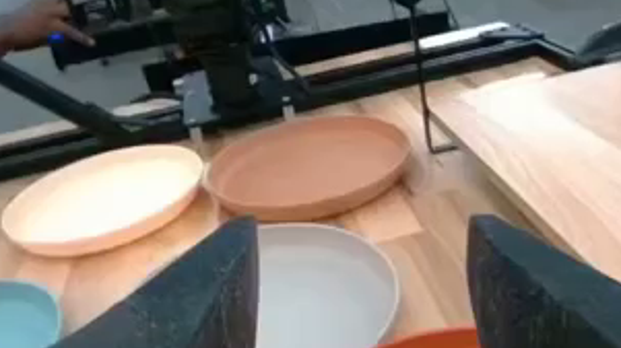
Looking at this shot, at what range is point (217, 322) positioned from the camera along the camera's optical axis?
0.251ft

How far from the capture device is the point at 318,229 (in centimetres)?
50.5

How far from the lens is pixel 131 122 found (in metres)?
0.751

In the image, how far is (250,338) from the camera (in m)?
0.098

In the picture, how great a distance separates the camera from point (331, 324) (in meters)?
0.414

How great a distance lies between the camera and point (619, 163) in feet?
1.434

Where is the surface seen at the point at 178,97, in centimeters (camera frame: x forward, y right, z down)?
(83.2, -16.5, -9.6)

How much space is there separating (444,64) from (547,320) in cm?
72.0

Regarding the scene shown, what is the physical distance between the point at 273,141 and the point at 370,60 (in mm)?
207

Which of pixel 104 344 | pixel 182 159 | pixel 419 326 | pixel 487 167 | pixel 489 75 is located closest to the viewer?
pixel 104 344

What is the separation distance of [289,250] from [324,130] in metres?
0.211

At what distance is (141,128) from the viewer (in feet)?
2.428

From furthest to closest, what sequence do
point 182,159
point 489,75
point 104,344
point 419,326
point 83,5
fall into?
point 489,75 > point 182,159 > point 83,5 > point 419,326 > point 104,344

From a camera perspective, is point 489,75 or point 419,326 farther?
point 489,75

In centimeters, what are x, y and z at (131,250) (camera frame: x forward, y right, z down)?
(54.3, -14.4, 6.1)

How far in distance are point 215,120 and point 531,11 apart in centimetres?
281.4

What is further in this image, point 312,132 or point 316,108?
point 316,108

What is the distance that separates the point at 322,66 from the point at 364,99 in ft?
0.343

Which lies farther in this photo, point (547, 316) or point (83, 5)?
point (83, 5)

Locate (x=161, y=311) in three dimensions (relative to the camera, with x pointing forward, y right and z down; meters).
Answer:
(0.073, -0.016, 0.015)

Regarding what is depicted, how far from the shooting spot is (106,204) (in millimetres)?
626

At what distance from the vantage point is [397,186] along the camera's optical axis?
559 millimetres

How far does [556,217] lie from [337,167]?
0.250m
